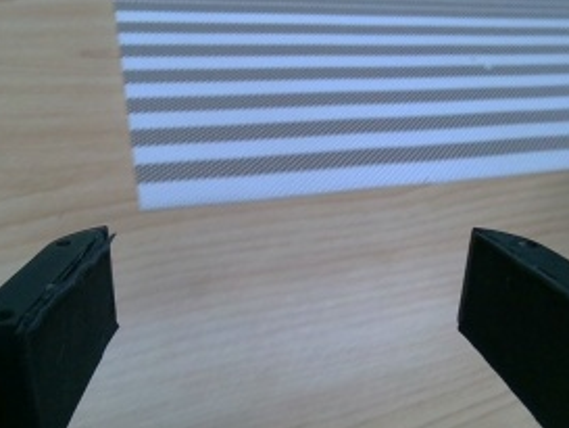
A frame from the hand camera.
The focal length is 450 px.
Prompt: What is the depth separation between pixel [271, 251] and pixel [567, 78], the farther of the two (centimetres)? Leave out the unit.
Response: 14.0

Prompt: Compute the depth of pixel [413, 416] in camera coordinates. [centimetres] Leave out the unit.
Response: 16.5

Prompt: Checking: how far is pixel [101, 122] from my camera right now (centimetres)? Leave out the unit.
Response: 21.1

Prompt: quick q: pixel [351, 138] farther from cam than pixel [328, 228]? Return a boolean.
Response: true

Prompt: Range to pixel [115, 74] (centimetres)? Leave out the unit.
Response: 23.3

